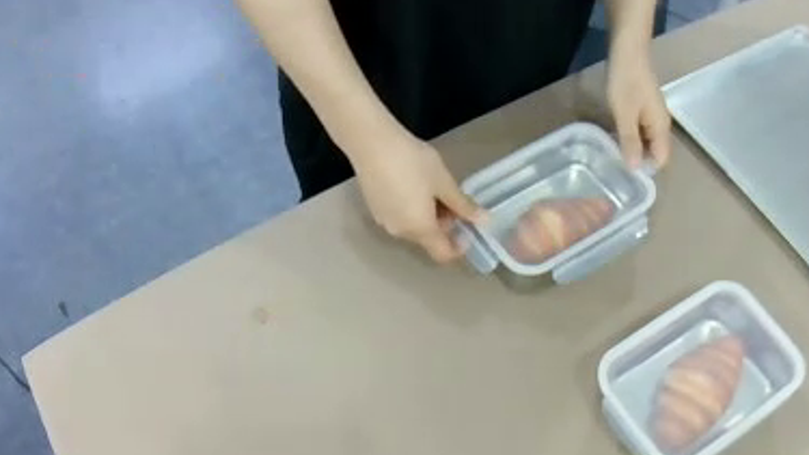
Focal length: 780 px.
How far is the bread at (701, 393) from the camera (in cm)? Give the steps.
Physical span ~ 6.8 cm
Edges: (665, 375), (727, 406)
Span in pixels = sqrt((727 - 665)**2 + (406 - 375)**2) = 69 px
Distance = focal length * physical span / span in pixels = 780 * 6.8 / 69 = 76.9 cm
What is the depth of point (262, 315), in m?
0.80
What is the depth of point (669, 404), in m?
0.73
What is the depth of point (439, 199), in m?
0.74
